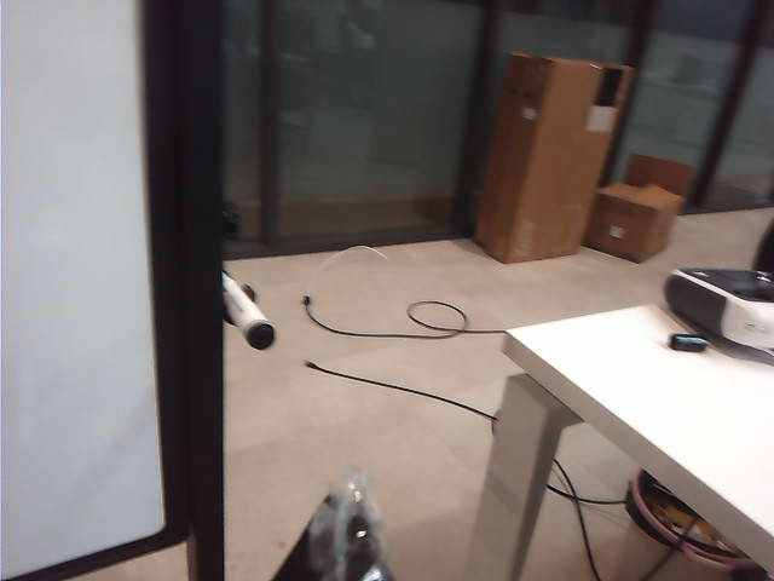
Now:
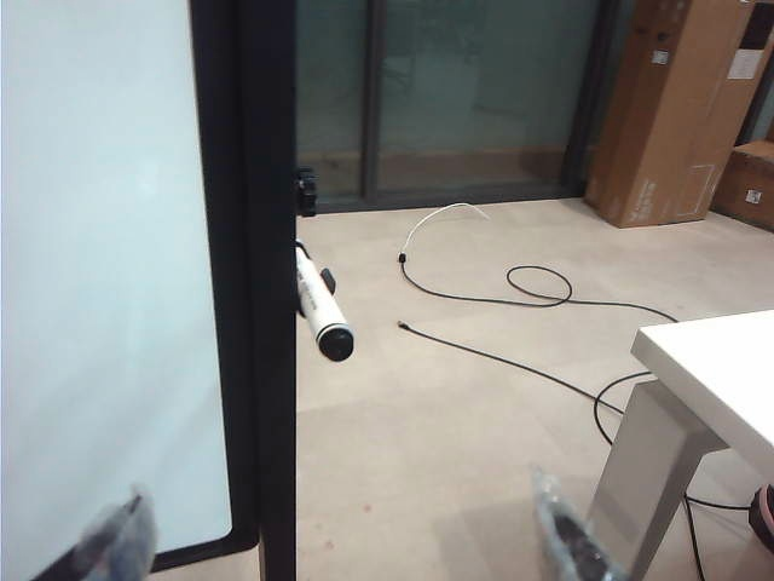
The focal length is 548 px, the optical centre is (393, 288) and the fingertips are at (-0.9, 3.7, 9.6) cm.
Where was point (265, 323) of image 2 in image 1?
[197, 328]
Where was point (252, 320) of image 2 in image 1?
[185, 325]
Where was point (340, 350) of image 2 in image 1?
[264, 339]
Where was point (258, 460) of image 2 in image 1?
[190, 453]
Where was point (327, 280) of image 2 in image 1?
[248, 293]
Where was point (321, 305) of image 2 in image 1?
[246, 309]
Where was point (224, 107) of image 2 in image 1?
[167, 152]
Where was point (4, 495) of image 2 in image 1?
out of view
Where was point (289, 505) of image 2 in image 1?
[218, 510]
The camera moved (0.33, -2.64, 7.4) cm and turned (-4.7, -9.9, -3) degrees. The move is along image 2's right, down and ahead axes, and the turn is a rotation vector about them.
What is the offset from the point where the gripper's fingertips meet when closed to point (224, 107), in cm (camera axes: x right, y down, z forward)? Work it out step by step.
Match in image 1: (167, 152)
Lens distortion: small
Without the rotation = (167, 152) rotated by (4.7, 9.9, 3) degrees = (276, 103)
Disparity in x = 276 - 224 = 52 px
Pixels from centre = 276 - 393 = -117 px
Depth = (focal length × move right - pixels from centre × move ahead) / disparity = (548 × 0.33 - (-117) × 7.4) / 52 = (180.84 - (-865.8)) / 52 = 1046.64 / 52 = 20.1 cm
Right of the camera = (x - centre x) × depth / focal length = (224 - 393) × 20.1 / 548 = -6.2 cm
Down from the camera = (y - centre y) × depth / focal length = (107 - 288) × 20.1 / 548 = -6.6 cm
Offset = (right, down, depth) - fingertips = (-6.2, -6.6, 20.1) - (-0.9, 3.7, 9.6) = (-5.3, -10.3, 10.5) cm
Would closing now pinch that exact spot? no
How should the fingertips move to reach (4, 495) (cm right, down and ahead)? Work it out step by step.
Match in image 1: out of view, so can't triangulate
Depth by eye ≈ 27.0 cm
Right of the camera = (x - centre x) × depth / focal length = (4 - 393) × 27.0 / 548 = -19.2 cm
Down from the camera = (y - centre y) × depth / focal length = (495 - 288) × 27.0 / 548 = 10.2 cm
Offset = (right, down, depth) - fingertips = (-19.2, 10.2, 27.0) - (-0.9, 3.7, 9.6) = (-18.3, 6.5, 17.4) cm
Would closing now pinch that exact spot? no
